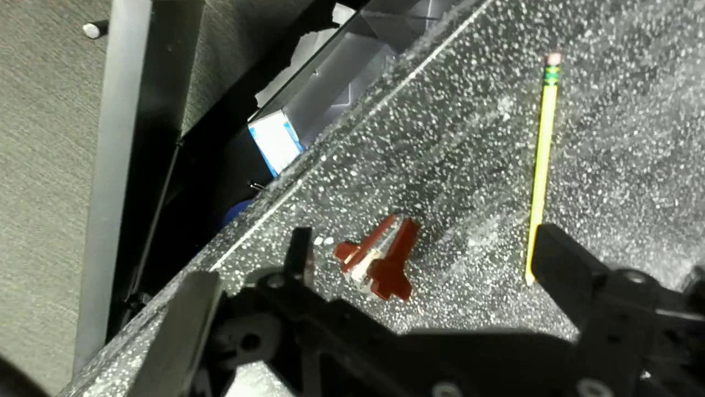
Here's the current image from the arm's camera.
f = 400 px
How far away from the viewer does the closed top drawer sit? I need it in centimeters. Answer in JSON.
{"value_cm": null}

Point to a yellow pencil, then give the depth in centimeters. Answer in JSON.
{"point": [543, 160], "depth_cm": 31.3}

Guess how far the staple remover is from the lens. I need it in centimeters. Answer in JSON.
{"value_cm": 25.7}

